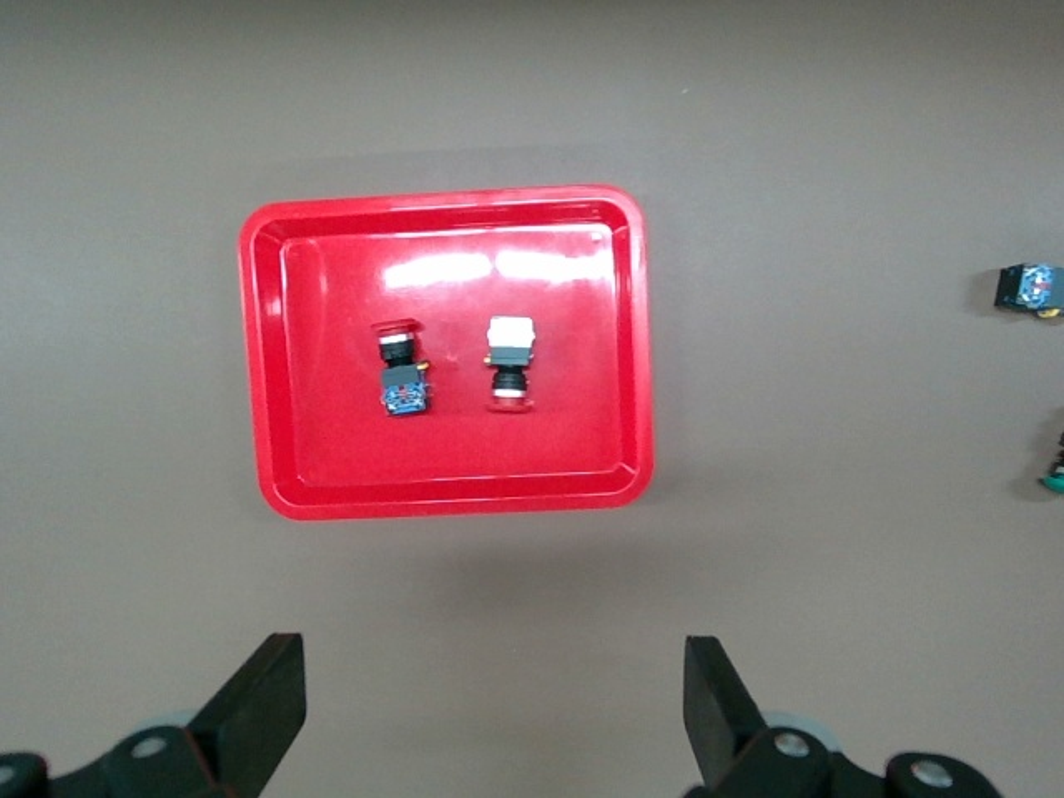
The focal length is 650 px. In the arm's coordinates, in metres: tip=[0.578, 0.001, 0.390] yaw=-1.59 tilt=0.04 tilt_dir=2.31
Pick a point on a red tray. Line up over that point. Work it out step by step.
Red tray: pixel (556, 256)
Spot straight below the gripper: (539, 425)
Gap right in the image ≈ 0.016 m
Gap up in the image ≈ 0.143 m
Image right, in the arm's axes = (cos(yaw), sin(yaw)) = (cos(-1.59), sin(-1.59)) = (-0.019, -1.000)
Image up, in the arm's axes = (-sin(yaw), cos(yaw)) = (1.000, -0.019)
Move = gap right × image right + gap up × image up = 0.016 × (-0.019, -1.000) + 0.143 × (1.000, -0.019) = (0.143, -0.019) m
Target = tip + move = (0.578, 0.001) + (0.143, -0.019) = (0.721, -0.018) m
Length of the move = √(0.143² + (-0.019)²) = 0.144 m
Lined up before the move (within 0.02 m)? 0.144 ≥ 0.02, so no
